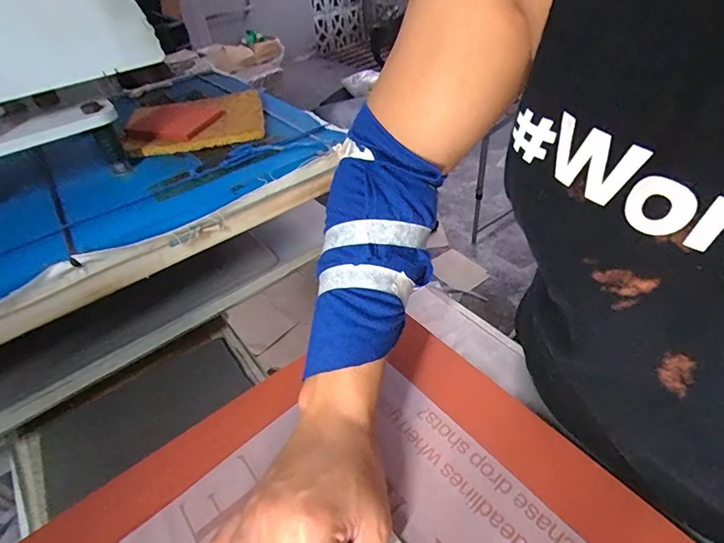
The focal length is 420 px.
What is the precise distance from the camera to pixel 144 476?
32.8 centimetres

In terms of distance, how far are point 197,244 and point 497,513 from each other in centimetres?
34.5

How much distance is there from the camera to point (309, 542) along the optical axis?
225 mm

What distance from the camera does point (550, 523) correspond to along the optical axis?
283 mm

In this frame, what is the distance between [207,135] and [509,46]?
14.38 inches

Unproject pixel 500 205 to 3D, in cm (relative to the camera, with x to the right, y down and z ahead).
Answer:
(66.9, -31.6, 201.7)

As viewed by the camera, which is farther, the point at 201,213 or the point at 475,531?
the point at 201,213

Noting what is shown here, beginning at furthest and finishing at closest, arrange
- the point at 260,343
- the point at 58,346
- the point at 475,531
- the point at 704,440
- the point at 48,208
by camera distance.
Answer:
the point at 260,343, the point at 58,346, the point at 48,208, the point at 475,531, the point at 704,440

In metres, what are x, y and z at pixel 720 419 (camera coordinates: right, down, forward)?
(0.168, 0.069, 0.196)

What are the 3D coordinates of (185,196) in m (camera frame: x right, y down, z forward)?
(-0.172, -0.073, 0.408)

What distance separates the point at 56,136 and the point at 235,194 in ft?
0.549

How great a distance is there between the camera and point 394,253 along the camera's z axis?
0.314 metres

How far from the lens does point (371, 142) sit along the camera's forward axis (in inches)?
12.63

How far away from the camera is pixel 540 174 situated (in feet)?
0.694

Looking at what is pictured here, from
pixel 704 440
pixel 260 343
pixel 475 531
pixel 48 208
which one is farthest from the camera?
pixel 260 343

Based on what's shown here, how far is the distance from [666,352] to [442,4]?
218mm

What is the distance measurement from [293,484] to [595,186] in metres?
0.226

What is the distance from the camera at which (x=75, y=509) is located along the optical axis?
311mm

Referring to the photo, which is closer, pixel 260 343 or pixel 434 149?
pixel 434 149

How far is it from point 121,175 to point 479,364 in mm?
415

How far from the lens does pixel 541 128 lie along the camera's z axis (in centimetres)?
19.8

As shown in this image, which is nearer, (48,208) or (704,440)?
(704,440)

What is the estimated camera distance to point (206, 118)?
0.508 metres
